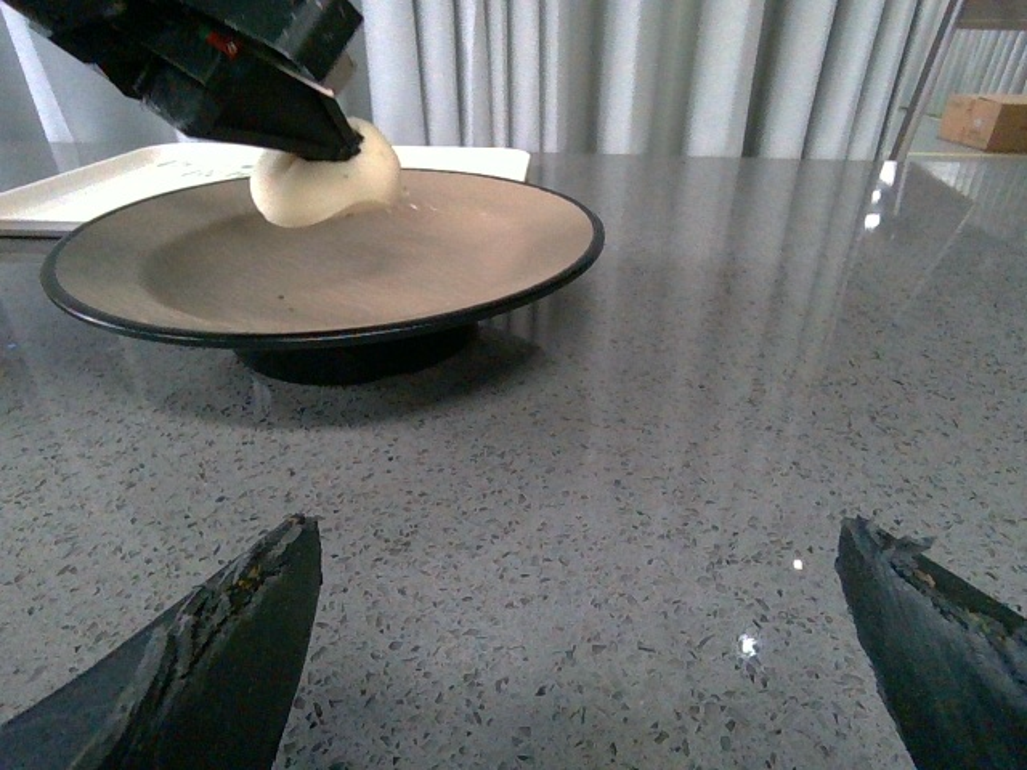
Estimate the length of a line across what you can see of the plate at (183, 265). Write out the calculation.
Physical size ≈ 20.3 cm
Opposite edges: (42, 276), (601, 245)
Size in the image = √((601 - 42)² + (276 - 245)²) = 560 px
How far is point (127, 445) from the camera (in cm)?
22.0
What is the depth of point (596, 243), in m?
0.255
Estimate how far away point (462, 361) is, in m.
0.275
